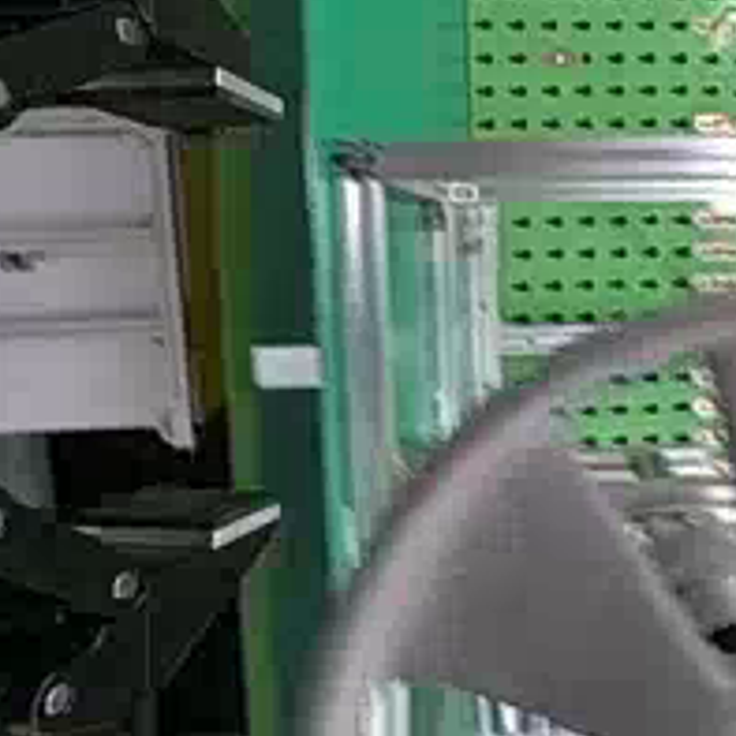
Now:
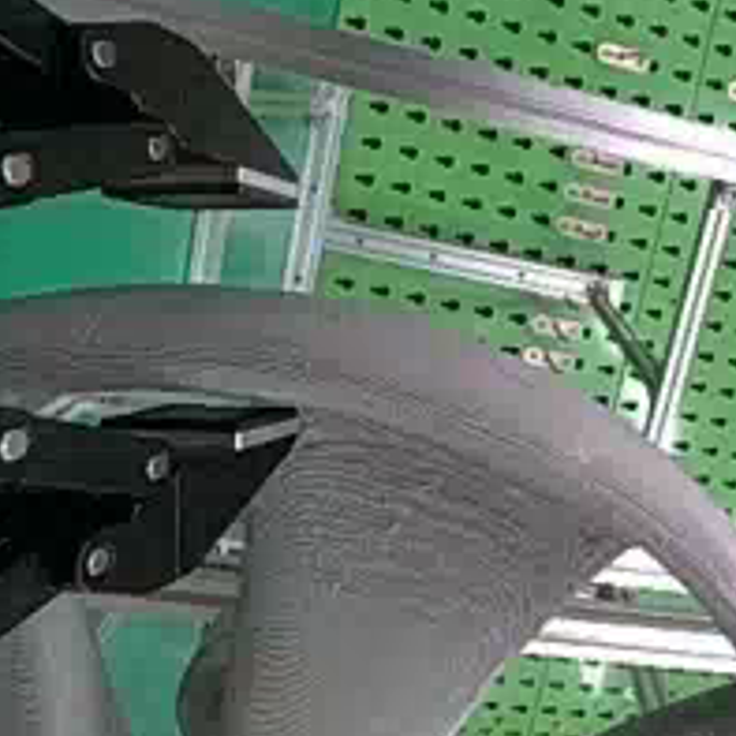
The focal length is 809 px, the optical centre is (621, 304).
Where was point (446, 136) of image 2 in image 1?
[583, 232]
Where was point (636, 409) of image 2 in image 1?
out of view
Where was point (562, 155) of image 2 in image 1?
[686, 221]
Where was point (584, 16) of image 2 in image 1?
[675, 98]
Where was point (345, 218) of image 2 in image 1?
[512, 324]
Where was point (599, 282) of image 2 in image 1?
out of view
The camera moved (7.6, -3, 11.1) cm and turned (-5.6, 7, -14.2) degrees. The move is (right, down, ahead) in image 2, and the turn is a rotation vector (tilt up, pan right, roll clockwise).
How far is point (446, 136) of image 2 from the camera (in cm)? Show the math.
In image 1: (583, 232)
Lens distortion: small
With the camera's turn undone = (583, 232) rotated by (5.6, -7, 14.2) degrees = (512, 131)
Shift in x = 512 - 446 = 66 px
Pixels from centre = 512 - 621 = -109 px
Depth = (focal length * move right - pixels from centre * move ahead) / shift = (809 * 7.6 - (-109) * 11.1) / 66 = (6148.4 - (-1209.9)) / 66 = 7358.3 / 66 = 111.5 cm
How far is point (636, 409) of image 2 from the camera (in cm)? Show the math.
In image 1: out of view, so can't triangulate
Depth by eye ~ 125.6 cm
